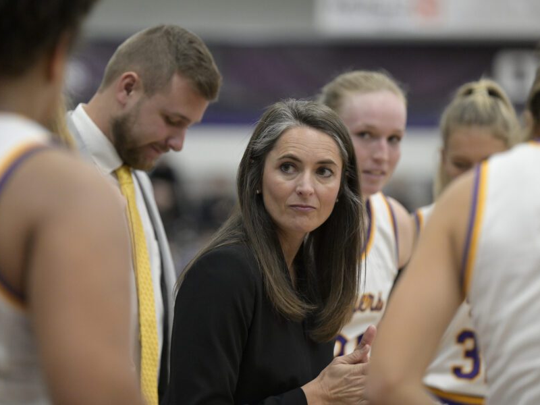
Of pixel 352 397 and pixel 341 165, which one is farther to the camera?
pixel 341 165

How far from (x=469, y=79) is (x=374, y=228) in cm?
1863

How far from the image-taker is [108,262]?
8.71 feet

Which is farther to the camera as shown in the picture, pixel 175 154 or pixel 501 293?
pixel 175 154

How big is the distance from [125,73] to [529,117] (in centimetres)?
271

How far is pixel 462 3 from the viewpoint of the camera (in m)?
24.1

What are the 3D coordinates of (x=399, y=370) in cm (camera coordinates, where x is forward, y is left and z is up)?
(328, -25, -33)

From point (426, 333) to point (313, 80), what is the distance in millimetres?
21892

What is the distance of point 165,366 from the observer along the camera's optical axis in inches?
241

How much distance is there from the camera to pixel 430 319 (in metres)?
3.32

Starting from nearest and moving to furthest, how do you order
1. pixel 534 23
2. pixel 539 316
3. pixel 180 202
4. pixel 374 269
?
pixel 539 316, pixel 374 269, pixel 180 202, pixel 534 23

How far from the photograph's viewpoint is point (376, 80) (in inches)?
305

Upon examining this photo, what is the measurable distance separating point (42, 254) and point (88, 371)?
199 mm

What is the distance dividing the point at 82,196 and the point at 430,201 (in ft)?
74.1

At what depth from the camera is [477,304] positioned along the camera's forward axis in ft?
11.2

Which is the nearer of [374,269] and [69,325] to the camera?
[69,325]

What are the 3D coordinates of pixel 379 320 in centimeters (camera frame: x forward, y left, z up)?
(695, -45, -49)

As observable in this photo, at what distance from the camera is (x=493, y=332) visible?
3406 millimetres

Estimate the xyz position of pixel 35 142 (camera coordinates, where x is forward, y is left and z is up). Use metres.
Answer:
(2.65, 0.37, 0.10)

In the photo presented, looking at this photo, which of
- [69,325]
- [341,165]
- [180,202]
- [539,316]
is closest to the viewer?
[69,325]

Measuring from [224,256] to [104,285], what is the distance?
216 centimetres

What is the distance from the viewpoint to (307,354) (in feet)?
16.6

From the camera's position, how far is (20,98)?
2.82 meters
